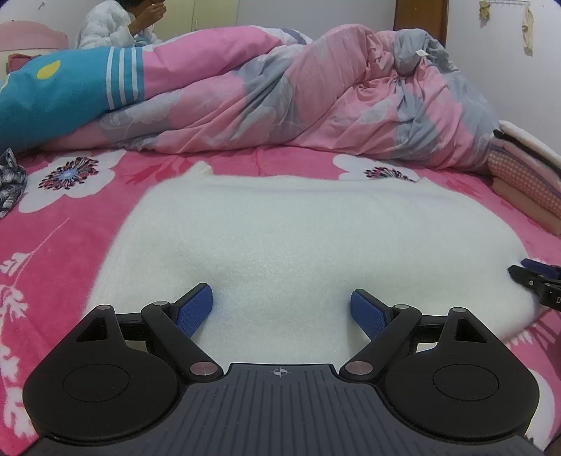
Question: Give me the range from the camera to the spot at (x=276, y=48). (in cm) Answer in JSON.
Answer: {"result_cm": 51.6}

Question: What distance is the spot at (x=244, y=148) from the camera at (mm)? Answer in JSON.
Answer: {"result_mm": 476}

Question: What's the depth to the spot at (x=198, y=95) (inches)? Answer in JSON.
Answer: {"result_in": 16.8}

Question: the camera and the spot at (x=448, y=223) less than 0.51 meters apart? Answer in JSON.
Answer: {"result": true}

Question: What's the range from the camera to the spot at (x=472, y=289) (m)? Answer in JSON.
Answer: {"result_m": 0.166}

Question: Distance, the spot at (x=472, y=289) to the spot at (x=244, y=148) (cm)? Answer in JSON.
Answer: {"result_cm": 43.1}

